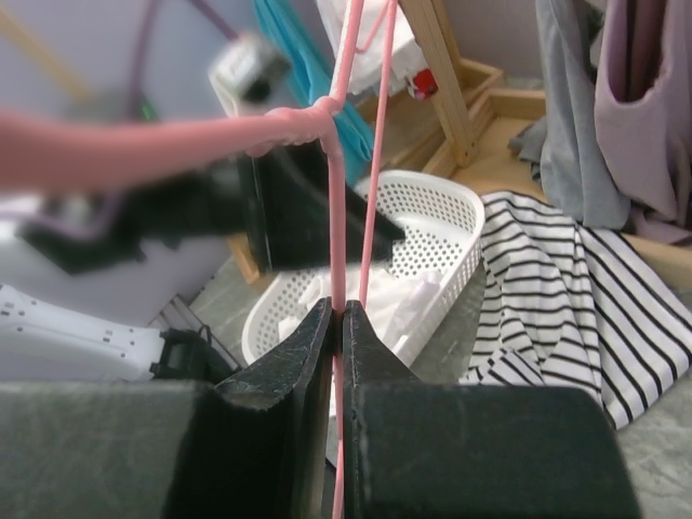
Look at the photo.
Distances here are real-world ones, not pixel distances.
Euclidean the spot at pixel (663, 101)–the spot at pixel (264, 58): 27.7 cm.
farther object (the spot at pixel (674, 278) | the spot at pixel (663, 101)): The spot at pixel (674, 278).
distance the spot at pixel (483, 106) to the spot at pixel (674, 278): 40.0 cm.
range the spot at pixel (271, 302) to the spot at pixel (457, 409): 61.1 cm.
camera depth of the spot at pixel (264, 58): 27.7 cm.
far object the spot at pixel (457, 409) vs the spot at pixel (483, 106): The spot at pixel (483, 106).
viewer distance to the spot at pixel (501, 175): 65.3 cm.
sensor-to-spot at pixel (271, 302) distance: 62.8 cm.
